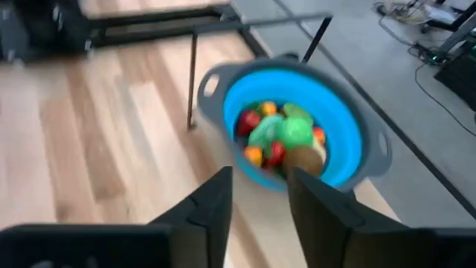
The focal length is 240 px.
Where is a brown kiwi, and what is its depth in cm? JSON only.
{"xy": [301, 157], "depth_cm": 28.6}
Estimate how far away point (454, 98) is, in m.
2.117
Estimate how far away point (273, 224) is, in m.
0.295
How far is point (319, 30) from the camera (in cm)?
36.6
